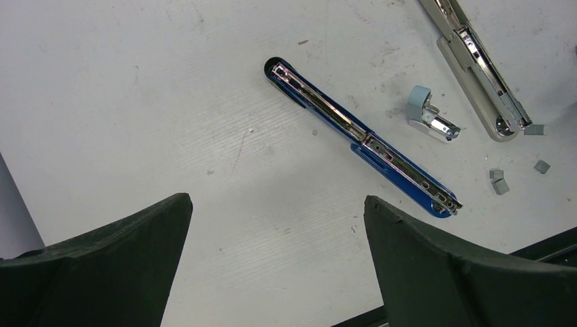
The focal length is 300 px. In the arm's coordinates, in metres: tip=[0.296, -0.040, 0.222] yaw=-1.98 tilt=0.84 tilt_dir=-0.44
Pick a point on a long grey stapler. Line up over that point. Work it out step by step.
Long grey stapler: at (499, 110)
Spot straight below the gripper: (278, 173)
Offset right in the image ≈ 0.261 m
Offset up in the image ≈ 0.077 m
Image right, in the arm's axes = (cos(yaw), sin(yaw)) = (cos(-1.98), sin(-1.98)) = (-0.398, -0.917)
Image up, in the arm's axes = (-sin(yaw), cos(yaw)) = (0.917, -0.398)
Move = offset right × image right + offset up × image up = 0.261 × (-0.398, -0.917) + 0.077 × (0.917, -0.398) = (-0.033, -0.270) m
Target = tip + move = (0.296, -0.040) + (-0.033, -0.270) = (0.263, -0.310) m
Length of the move = √((-0.033)² + (-0.270)²) = 0.272 m
Lined up to begin with (within 0.02 m)? 0.272 ≥ 0.02, so no
